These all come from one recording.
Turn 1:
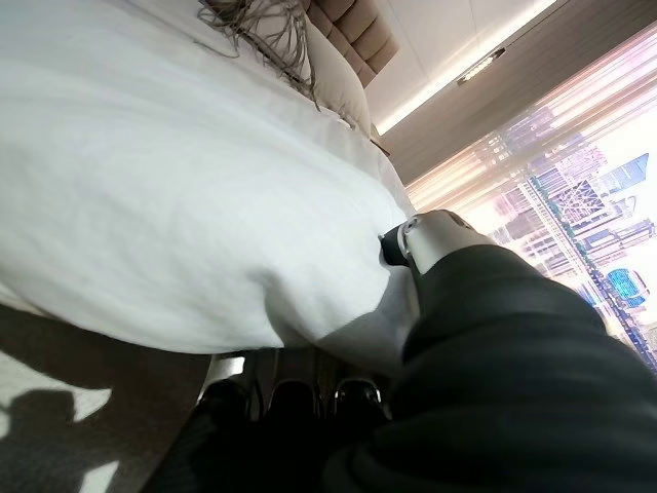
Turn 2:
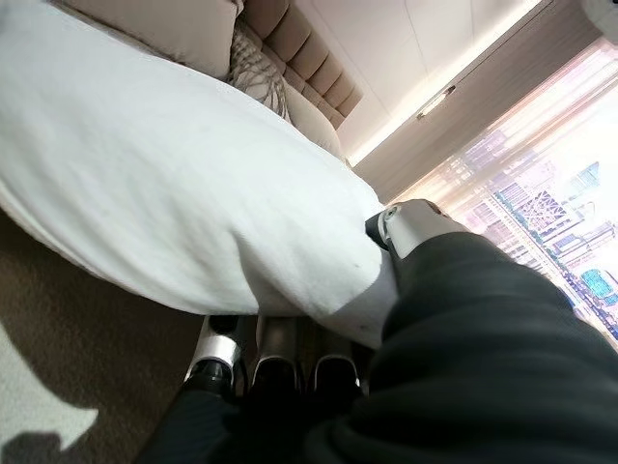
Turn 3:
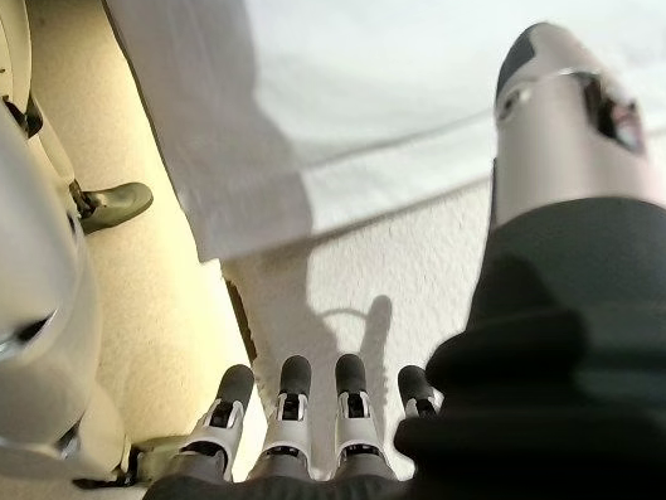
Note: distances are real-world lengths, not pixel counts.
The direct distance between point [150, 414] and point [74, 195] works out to 0.400 metres.
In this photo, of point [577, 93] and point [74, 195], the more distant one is point [74, 195].
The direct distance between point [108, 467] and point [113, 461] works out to 0.010 metres.
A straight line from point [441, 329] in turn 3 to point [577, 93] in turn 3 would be 0.272 metres long.
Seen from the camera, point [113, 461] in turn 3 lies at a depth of 0.457 metres.
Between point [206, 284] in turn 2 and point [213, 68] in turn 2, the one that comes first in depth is point [206, 284] in turn 2.
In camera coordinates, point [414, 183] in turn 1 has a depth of 3.758 metres.
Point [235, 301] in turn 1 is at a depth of 0.091 metres.
